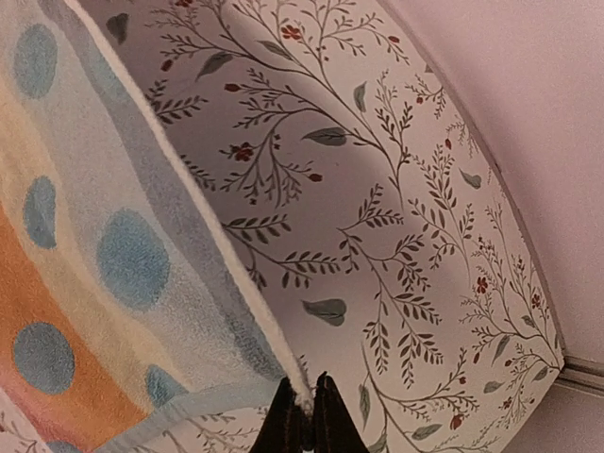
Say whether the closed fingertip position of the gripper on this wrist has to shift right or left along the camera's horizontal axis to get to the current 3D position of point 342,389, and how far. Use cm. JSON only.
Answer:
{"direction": "right", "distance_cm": 2.6}

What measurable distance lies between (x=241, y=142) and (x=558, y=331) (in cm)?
38.6

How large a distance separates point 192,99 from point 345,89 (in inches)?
4.35

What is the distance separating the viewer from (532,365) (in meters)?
0.261

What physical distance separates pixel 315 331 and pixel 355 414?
0.075 meters

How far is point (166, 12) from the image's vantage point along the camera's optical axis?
0.193 m

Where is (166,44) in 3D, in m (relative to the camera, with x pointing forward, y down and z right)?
(0.191, -0.128, -0.098)

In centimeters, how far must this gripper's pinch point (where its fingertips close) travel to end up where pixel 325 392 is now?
1.7

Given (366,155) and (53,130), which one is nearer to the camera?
(53,130)

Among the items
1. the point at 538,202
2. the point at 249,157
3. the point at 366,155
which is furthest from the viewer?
the point at 538,202

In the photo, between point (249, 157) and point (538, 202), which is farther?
point (538, 202)

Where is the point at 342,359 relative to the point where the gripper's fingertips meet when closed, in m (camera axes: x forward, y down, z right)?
(0.113, 0.040, 0.025)

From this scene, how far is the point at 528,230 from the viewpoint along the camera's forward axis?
10.53 inches

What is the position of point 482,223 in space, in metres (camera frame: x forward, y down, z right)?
(0.250, -0.001, 0.155)

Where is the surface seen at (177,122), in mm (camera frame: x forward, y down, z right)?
(190, -66, -81)

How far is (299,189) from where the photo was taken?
20.8cm

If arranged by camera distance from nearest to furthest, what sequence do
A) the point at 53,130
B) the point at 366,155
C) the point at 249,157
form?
the point at 53,130, the point at 249,157, the point at 366,155

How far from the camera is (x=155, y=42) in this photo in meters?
0.189

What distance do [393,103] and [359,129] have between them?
4.2cm

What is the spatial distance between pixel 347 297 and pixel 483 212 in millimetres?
146

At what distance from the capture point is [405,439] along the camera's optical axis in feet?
0.704

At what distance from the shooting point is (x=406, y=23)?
9.85 inches

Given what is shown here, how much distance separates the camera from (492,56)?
21.3 centimetres

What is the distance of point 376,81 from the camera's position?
0.232m

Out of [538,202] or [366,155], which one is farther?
[538,202]

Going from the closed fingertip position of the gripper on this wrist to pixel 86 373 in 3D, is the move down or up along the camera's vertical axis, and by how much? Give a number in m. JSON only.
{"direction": "down", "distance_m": 0.035}

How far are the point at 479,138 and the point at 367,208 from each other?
14.1 cm
